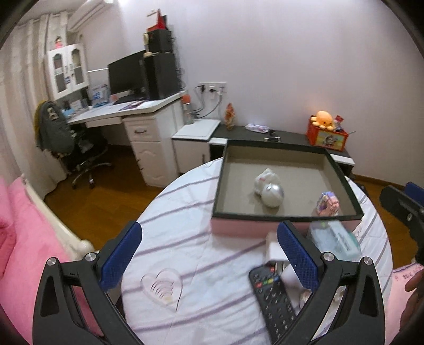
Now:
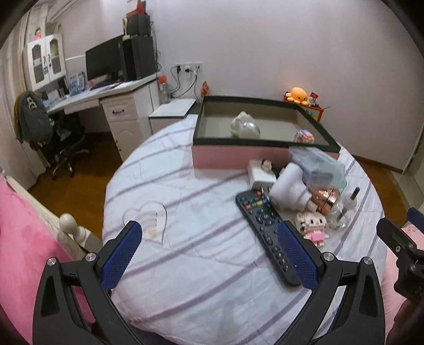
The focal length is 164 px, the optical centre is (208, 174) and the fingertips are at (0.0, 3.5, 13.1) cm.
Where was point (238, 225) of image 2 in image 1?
[247, 301]
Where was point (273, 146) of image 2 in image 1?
[295, 222]
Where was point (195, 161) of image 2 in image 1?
[213, 229]
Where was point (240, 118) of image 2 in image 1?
[264, 177]
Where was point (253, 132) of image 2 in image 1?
[277, 197]
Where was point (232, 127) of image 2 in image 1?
[256, 185]
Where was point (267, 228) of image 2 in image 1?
[272, 307]
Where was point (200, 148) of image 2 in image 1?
[219, 221]
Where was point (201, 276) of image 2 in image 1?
[207, 340]
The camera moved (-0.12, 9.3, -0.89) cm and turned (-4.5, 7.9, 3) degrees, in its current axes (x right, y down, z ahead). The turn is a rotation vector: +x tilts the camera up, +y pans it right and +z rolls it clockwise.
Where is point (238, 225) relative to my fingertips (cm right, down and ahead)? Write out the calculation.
Match in image 1: (247, 301)
Lens distortion: too large to triangulate
Depth by eye ≈ 19.9 cm
Right of the camera ≈ 3.9 cm
Down from the camera ≈ 6.5 cm
From the fingertips = (right, down, depth) − fingertips = (3.9, 6.5, 19.9) − (0.0, 3.5, 13.1) = (3.9, 3.0, 6.8) cm
Would closing now pinch that exact spot? no
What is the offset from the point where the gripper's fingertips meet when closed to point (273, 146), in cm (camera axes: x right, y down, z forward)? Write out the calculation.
Match in image 1: (295, 222)
Lens distortion: too large to triangulate
Depth by eye ≈ 24.5 cm
Right of the camera ≈ 10.6 cm
Down from the camera ≈ -4.6 cm
From the fingertips = (right, down, depth) − fingertips = (10.6, -4.6, 24.5) − (0.0, 3.5, 13.1) = (10.6, -8.1, 11.4) cm
Would closing now pinch that exact spot? no
